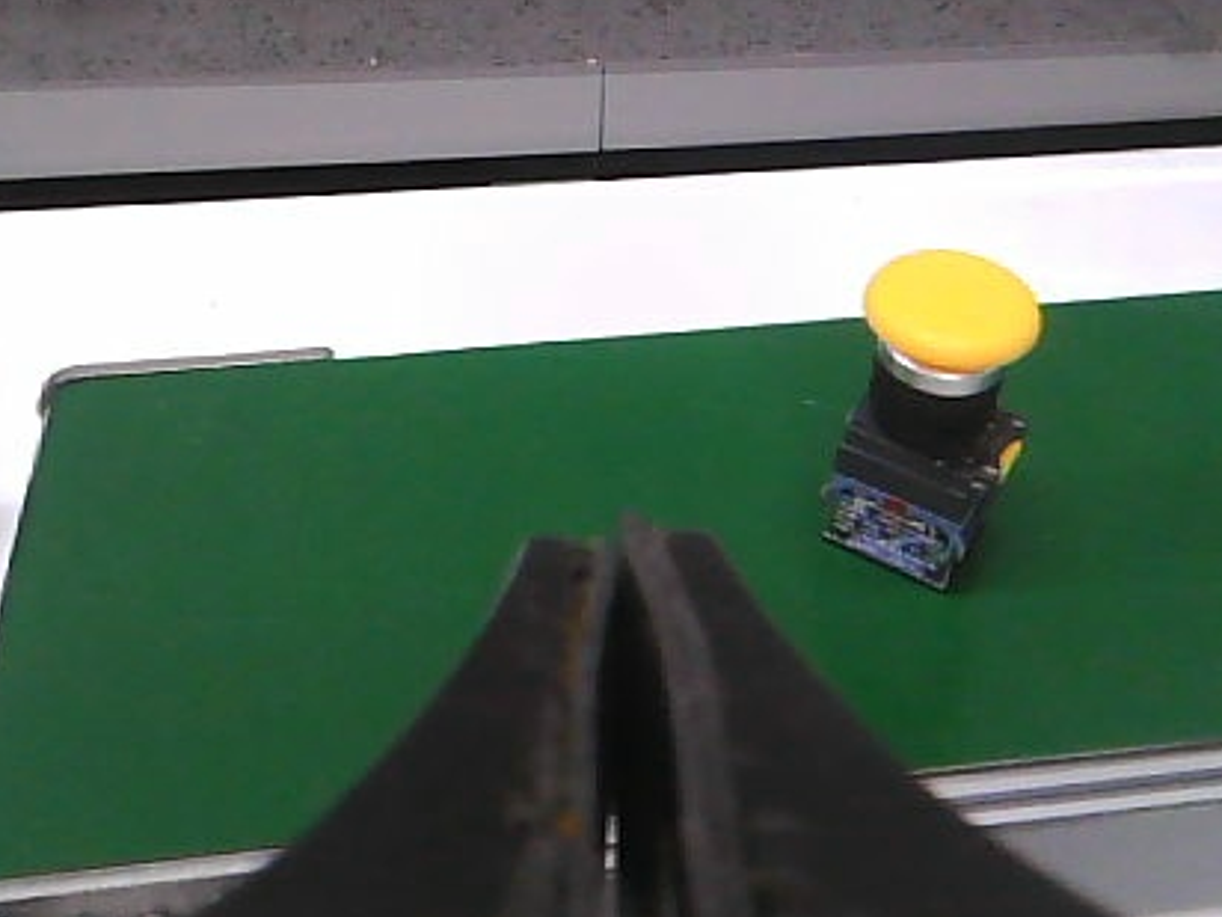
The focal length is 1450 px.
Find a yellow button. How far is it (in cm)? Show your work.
Position in the image: (950, 310)
Opposite edges: (866, 294), (1041, 329)
Apparent size = √((1041 - 866)² + (329 - 294)²) = 178 px
True size ≈ 3.6 cm
Depth = focal length × true size / apparent size = 1450 × 3.6 / 178 = 29.3 cm
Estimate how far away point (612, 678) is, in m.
0.12
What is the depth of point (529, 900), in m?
0.07
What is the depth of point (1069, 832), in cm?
36.3
